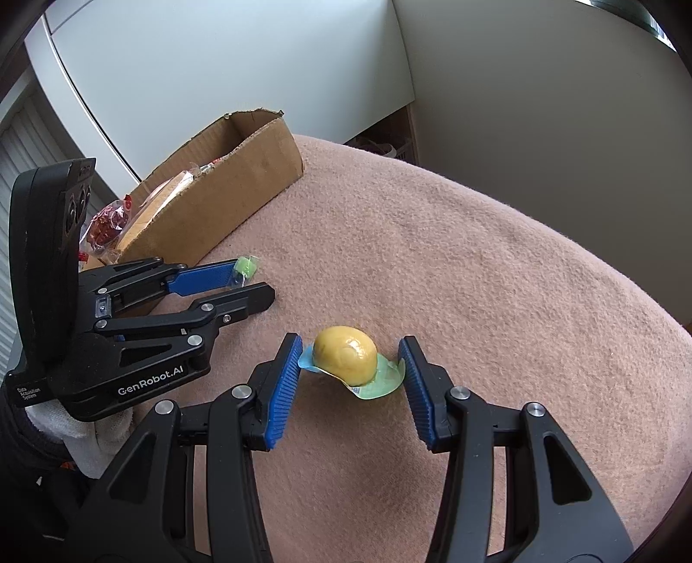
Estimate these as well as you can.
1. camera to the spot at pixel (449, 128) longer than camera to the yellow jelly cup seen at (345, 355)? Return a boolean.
true
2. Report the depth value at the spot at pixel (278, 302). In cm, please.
The estimated depth of the spot at pixel (278, 302) from the camera is 15.7 centimeters.
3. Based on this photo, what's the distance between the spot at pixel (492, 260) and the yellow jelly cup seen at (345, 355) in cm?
The Euclidean distance from the spot at pixel (492, 260) to the yellow jelly cup seen at (345, 355) measures 9.6 centimeters.
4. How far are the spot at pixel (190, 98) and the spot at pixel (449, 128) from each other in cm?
The real-world distance between the spot at pixel (190, 98) and the spot at pixel (449, 128) is approximately 56.4 centimeters.
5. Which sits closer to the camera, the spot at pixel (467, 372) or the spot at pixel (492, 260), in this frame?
Of the spot at pixel (467, 372) and the spot at pixel (492, 260), the one in front from the camera's view is the spot at pixel (467, 372).
